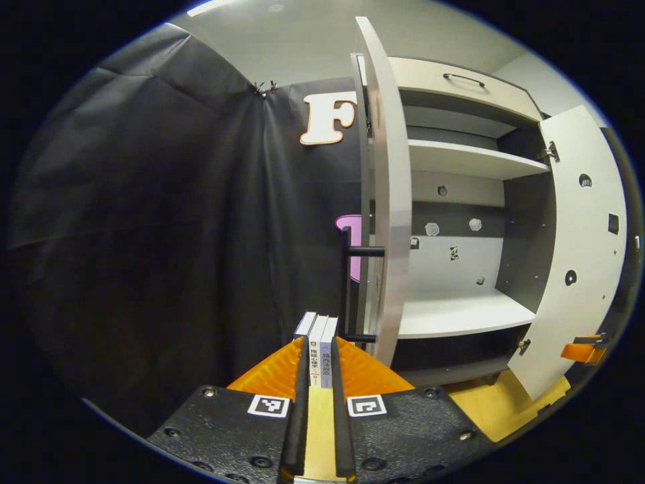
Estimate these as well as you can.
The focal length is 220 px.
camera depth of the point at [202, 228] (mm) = 329
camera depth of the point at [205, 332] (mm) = 321
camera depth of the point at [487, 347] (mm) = 220
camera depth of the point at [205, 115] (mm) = 307
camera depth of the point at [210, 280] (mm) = 338
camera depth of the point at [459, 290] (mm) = 291
